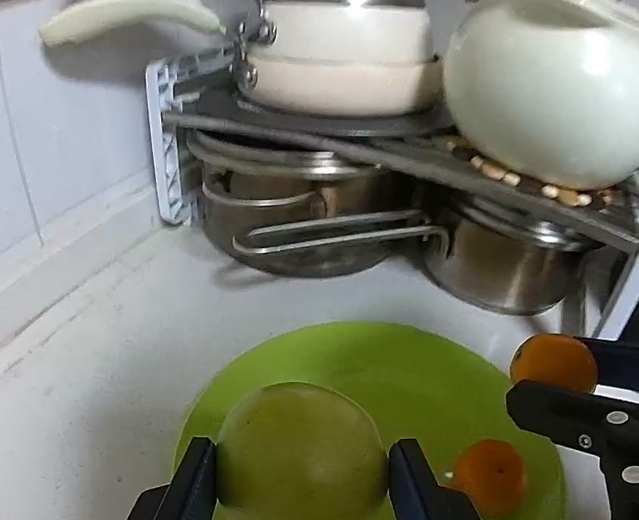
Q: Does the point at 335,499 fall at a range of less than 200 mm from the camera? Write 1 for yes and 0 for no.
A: 1
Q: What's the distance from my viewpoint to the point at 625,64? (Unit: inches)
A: 8.2 in.
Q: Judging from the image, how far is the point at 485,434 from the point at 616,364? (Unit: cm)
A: It comes to 12.8 cm.
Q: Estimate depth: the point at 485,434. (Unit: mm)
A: It's 257 mm away.
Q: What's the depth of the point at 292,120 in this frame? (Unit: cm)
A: The point at 292,120 sits about 32.7 cm away.
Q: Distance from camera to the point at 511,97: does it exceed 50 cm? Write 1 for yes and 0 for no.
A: 0
